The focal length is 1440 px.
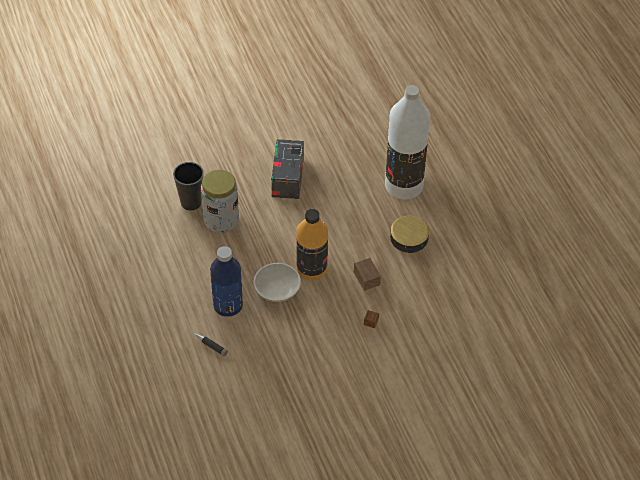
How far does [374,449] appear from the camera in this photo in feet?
9.43

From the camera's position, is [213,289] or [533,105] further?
[533,105]

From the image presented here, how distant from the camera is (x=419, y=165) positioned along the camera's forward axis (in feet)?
10.49

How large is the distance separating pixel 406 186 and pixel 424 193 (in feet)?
0.22

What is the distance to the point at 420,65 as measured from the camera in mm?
3539

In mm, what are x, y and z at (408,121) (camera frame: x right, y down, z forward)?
(190, -254, 3084)

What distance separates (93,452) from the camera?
2865mm

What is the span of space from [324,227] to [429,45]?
757 mm

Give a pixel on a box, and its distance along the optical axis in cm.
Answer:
[287, 169], 324.0 cm

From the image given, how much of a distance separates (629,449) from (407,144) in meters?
0.80

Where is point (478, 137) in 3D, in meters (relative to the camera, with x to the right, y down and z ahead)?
(0.374, -0.242, 3.394)

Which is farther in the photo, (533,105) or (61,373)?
(533,105)

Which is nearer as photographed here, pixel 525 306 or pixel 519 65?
pixel 525 306

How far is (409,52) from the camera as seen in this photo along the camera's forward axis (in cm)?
356.7

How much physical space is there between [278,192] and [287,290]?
265 millimetres

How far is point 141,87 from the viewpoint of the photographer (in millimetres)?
3485

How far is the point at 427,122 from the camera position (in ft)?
10.19

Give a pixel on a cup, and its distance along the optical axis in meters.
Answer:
[189, 184], 3.164 meters

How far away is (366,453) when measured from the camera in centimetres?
286.9
